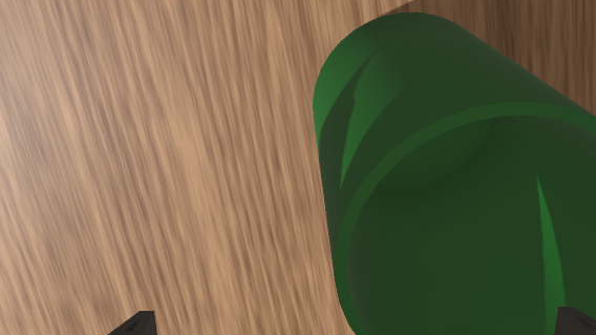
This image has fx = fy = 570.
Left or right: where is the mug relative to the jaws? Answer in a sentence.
With respect to the fingers, the mug is located on the right.

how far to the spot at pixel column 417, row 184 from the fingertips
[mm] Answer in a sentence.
The distance from the fingertips to the spot at pixel column 417, row 184 is 107 mm.

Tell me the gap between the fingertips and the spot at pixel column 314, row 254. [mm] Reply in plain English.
Distance from the fingertips to the spot at pixel column 314, row 254: 114 mm.

